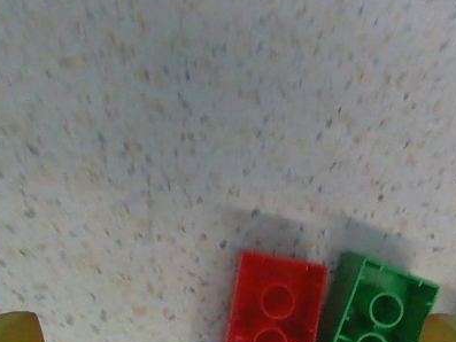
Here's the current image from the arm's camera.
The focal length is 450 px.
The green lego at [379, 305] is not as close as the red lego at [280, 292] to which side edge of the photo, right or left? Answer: left
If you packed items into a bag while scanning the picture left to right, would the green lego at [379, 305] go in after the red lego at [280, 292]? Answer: yes
